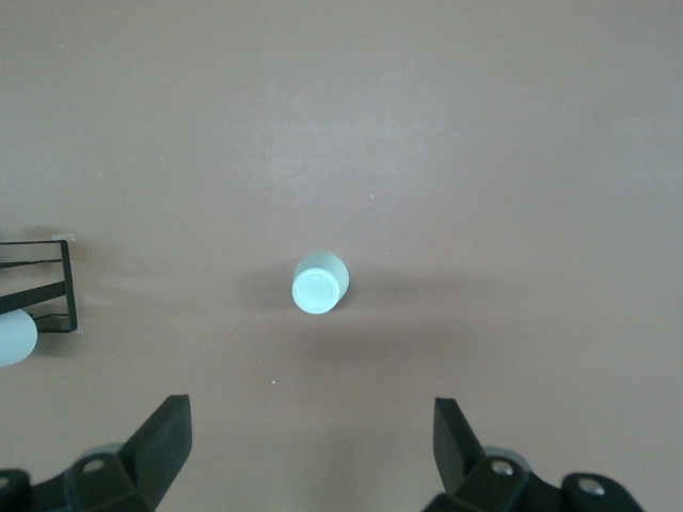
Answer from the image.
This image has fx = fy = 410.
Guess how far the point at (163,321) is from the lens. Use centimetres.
58.8
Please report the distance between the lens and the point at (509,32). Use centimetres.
52.3
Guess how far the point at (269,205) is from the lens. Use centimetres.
56.1
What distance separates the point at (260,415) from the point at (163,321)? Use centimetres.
19.6
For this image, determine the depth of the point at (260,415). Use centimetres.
60.3
